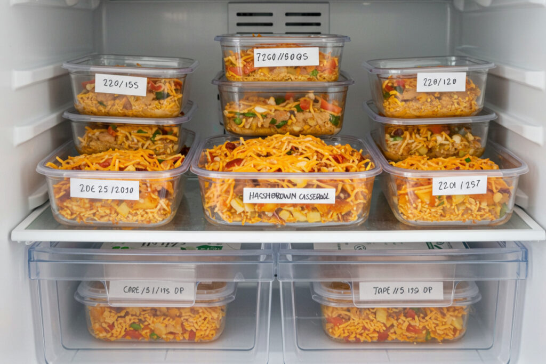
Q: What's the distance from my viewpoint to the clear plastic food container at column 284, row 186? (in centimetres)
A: Maybe 105 cm.
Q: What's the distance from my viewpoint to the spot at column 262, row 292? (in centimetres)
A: Maybe 116 cm.
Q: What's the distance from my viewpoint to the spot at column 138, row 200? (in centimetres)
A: Maybe 107 cm.
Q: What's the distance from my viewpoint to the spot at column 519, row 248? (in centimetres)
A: Maybe 110 cm.
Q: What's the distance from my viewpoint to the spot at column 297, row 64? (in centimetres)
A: Maybe 112 cm.
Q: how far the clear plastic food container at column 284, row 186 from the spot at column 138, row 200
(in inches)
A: About 7 in.
